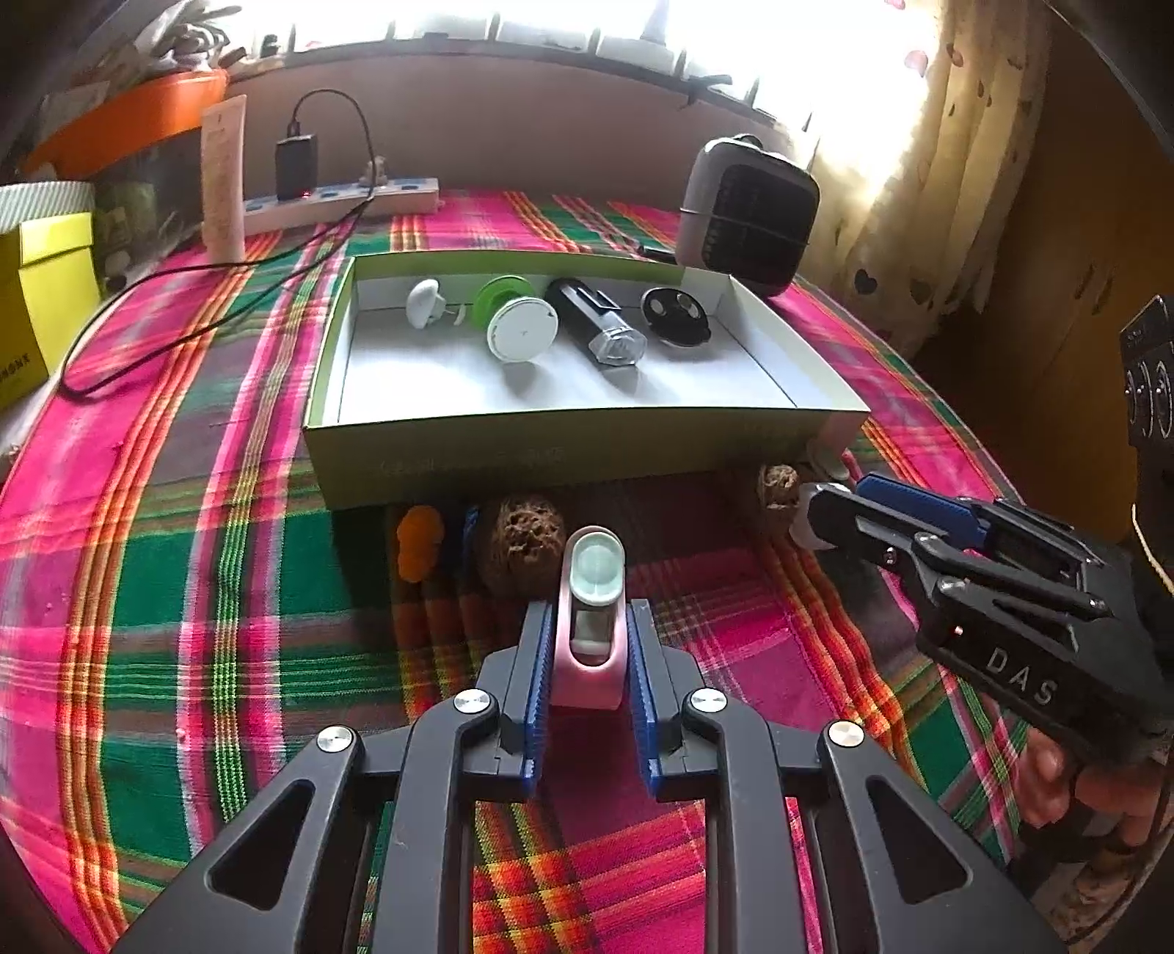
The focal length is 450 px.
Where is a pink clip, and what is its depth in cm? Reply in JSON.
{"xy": [580, 684], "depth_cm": 10.2}
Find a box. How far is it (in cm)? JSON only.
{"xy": [475, 435], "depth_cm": 13.0}
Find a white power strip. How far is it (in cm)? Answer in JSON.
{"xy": [405, 197], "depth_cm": 33.6}
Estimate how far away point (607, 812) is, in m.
0.097
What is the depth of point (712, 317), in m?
0.295
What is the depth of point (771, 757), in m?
0.061
